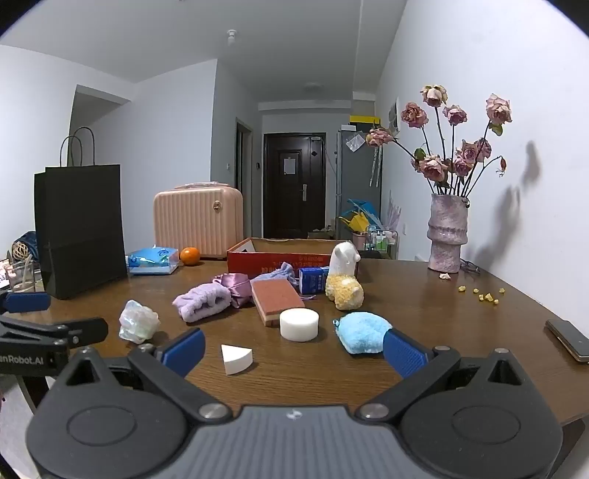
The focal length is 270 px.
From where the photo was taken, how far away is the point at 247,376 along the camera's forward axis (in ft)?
1.032

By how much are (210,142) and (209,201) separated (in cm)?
243.4

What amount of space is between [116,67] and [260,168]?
323.5 centimetres

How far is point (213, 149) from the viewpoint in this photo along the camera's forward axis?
2912mm

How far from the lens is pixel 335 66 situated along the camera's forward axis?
9.376 feet

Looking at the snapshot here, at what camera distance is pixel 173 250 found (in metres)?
0.759

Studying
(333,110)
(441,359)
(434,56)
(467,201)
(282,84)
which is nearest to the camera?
(441,359)

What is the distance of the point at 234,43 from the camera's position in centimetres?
220.2

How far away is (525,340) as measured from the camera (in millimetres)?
344

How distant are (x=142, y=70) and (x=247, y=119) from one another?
1.933 metres

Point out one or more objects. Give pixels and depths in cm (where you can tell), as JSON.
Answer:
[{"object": "blue pouch", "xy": [363, 332], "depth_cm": 36.1}, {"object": "phone", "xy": [569, 339]}]

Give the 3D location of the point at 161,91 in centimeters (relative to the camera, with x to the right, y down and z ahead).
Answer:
(-173.0, -224.6, 269.1)

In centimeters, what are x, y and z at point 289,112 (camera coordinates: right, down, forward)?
(-12.2, -285.5, 453.0)

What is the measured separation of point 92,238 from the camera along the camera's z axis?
0.574m

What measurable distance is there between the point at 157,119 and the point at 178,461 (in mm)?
3761

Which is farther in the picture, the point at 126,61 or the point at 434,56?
the point at 126,61

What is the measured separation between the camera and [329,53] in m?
2.510

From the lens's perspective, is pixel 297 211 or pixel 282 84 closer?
pixel 282 84
